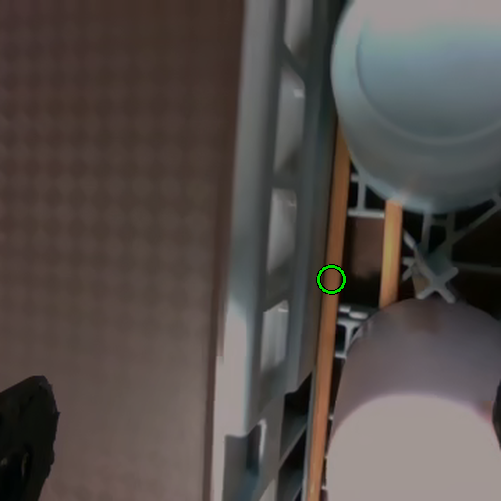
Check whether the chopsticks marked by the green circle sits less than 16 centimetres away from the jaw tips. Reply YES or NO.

YES

